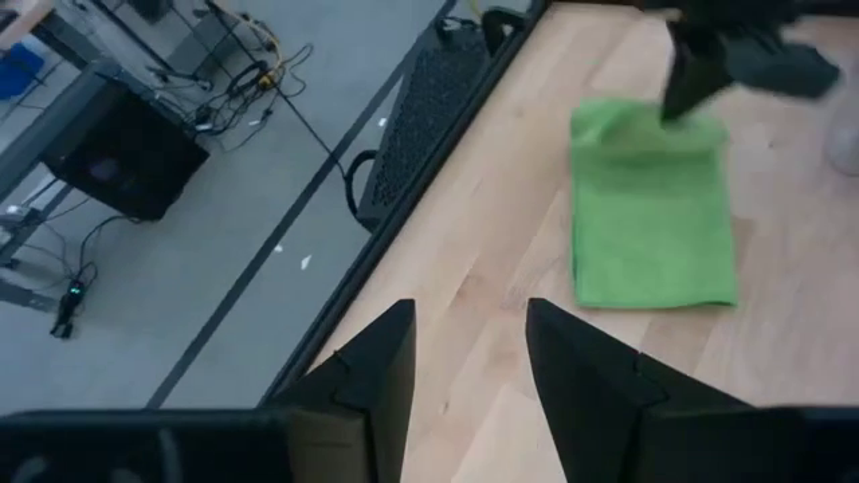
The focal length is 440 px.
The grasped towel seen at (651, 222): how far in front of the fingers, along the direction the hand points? 0.333 meters or so.
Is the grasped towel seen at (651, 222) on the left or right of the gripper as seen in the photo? Easy: right.
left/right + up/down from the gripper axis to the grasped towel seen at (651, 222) You'd move 0.215 meters to the right and 0.075 meters down.
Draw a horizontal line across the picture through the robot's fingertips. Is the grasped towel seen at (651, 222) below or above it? The grasped towel seen at (651, 222) appears above the robot's fingertips in the picture.
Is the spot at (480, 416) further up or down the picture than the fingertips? The spot at (480, 416) is further down in the picture.
